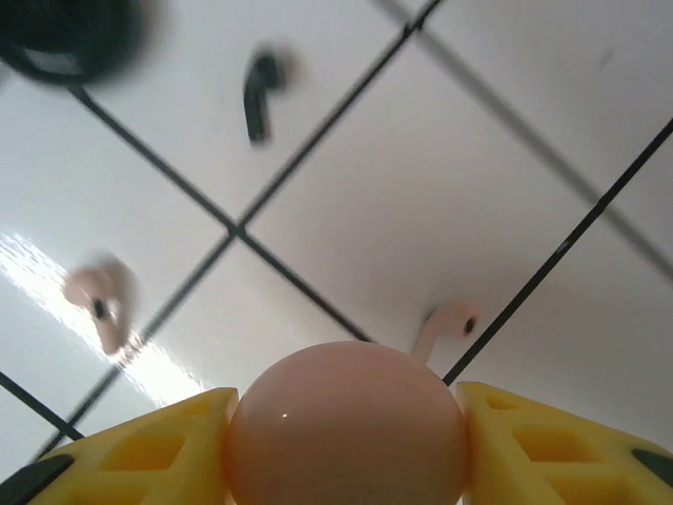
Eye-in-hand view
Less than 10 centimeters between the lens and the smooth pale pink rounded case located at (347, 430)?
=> Yes.
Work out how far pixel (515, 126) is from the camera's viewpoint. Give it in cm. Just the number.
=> 15.7
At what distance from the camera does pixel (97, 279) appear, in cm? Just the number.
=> 14.7
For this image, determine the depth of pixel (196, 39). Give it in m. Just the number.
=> 0.149
